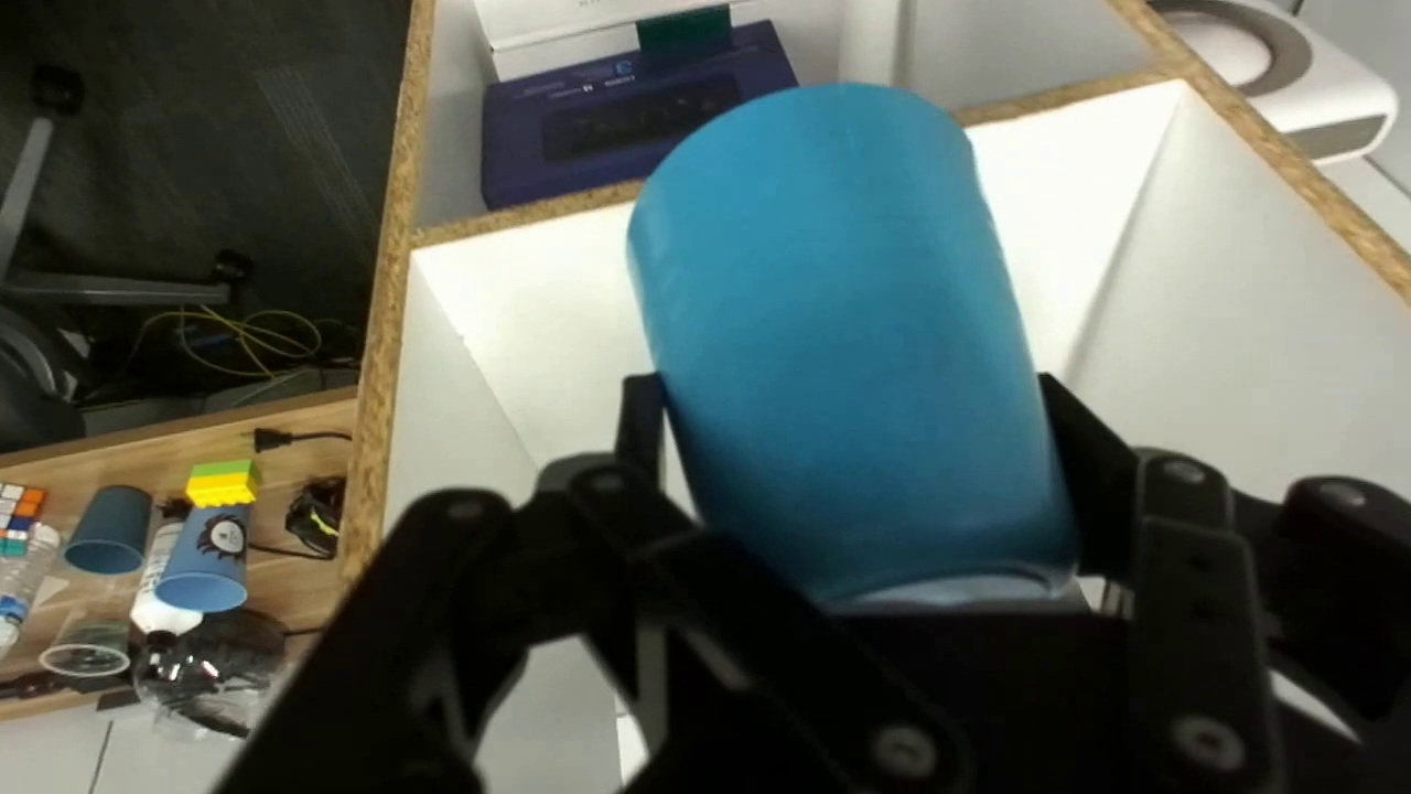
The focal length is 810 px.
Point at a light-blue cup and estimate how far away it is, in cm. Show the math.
Position in the image: (203, 577)
Opposite edges: (199, 611), (205, 508)
Apparent span = sqrt((205 - 199)**2 + (611 - 508)**2) = 103 px
Actual span ~ 10.4 cm
Distance from the camera = focal length * actual span / apparent span = 810 * 10.4 / 103 = 81.8 cm
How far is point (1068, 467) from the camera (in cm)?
13.7
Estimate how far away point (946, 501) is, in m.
0.121
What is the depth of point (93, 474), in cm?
79.0
